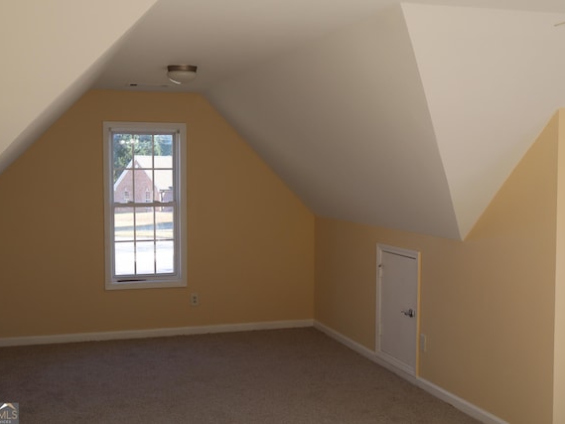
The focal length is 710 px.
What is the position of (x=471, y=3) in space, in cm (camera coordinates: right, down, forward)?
(84, -93, 320)

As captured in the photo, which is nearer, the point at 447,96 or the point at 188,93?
the point at 447,96

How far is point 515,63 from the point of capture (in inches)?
138

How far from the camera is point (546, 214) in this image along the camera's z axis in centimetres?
391

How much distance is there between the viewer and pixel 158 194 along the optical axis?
6.80 metres

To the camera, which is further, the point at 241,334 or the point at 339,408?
the point at 241,334

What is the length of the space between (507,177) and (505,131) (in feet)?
1.28

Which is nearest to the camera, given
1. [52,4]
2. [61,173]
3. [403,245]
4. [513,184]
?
[52,4]

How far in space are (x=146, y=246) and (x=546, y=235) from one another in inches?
157

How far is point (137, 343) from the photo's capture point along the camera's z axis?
643 cm

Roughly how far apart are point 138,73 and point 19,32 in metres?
2.63

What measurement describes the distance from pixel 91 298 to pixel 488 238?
3.74 metres

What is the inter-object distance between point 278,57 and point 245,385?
7.73ft

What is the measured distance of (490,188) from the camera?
13.9 ft

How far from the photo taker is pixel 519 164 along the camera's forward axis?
409cm

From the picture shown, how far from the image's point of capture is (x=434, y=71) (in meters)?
3.49

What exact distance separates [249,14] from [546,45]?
1.45 meters

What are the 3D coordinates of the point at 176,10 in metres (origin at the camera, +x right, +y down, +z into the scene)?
(-0.52, -0.99, 3.49)

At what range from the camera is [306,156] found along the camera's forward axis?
18.7 feet

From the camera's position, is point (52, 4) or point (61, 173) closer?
point (52, 4)

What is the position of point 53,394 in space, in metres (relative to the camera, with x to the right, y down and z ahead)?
(-1.61, 1.28, 4.97)

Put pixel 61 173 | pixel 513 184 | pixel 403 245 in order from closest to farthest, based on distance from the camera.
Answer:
pixel 513 184, pixel 403 245, pixel 61 173

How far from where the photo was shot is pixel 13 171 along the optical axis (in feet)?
20.5
